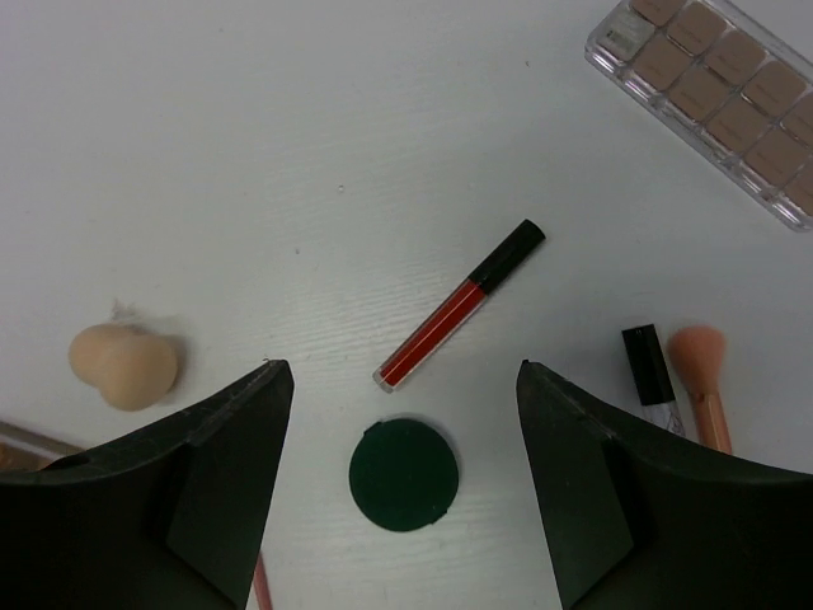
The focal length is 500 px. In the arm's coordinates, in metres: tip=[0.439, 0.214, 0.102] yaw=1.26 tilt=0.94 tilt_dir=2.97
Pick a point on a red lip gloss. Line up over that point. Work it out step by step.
Red lip gloss: pixel (459, 305)
Spot straight below the gripper: (442, 360)
Gap right in the picture ~ 0.009 m
Gap up in the picture ~ 0.026 m
Picture right, in the arm's axes = (cos(yaw), sin(yaw)) = (cos(1.26), sin(1.26)) = (0.306, 0.952)
Picture up, in the arm's axes = (-sin(yaw), cos(yaw)) = (-0.952, 0.306)
Move = gap right * picture right + gap up * picture up = 0.009 * (0.306, 0.952) + 0.026 * (-0.952, 0.306) = (-0.022, 0.017) m
Goal = tip + move = (0.439, 0.214) + (-0.022, 0.017) = (0.417, 0.231) m
Distance to move = sqrt((-0.022)**2 + 0.017**2) = 0.028 m
Lined up before the move (within 0.02 m)? 0.028 >= 0.02, so no
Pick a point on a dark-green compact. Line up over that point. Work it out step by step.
Dark-green compact: pixel (404, 473)
Spot straight below the gripper: (442, 360)
Gap right in the picture ~ -0.017 m
Gap up in the picture ~ -0.052 m
Picture right, in the arm's axes = (cos(yaw), sin(yaw)) = (cos(1.26), sin(1.26)) = (0.306, 0.952)
Picture up, in the arm's axes = (-sin(yaw), cos(yaw)) = (-0.952, 0.306)
Move = gap right * picture right + gap up * picture up = -0.017 * (0.306, 0.952) + (-0.052) * (-0.952, 0.306) = (0.044, -0.032) m
Goal = tip + move = (0.439, 0.214) + (0.044, -0.032) = (0.483, 0.182) m
Distance to move = sqrt(0.044**2 + (-0.032)**2) = 0.054 m
Lined up before the move (within 0.02 m)? 0.054 >= 0.02, so no
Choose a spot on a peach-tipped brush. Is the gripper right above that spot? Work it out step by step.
Peach-tipped brush: pixel (698, 369)
Spot straight below the gripper: (442, 360)
Gap right in the picture ~ 0.111 m
Gap up in the picture ~ -0.003 m
Picture right, in the arm's axes = (cos(yaw), sin(yaw)) = (cos(1.26), sin(1.26)) = (0.306, 0.952)
Picture up, in the arm's axes = (-sin(yaw), cos(yaw)) = (-0.952, 0.306)
Move = gap right * picture right + gap up * picture up = 0.111 * (0.306, 0.952) + (-0.003) * (-0.952, 0.306) = (0.037, 0.105) m
Goal = tip + move = (0.439, 0.214) + (0.037, 0.105) = (0.476, 0.319) m
Distance to move = sqrt(0.037**2 + 0.105**2) = 0.111 m
Lined up (within 0.02 m)? 0.111 >= 0.02, so no
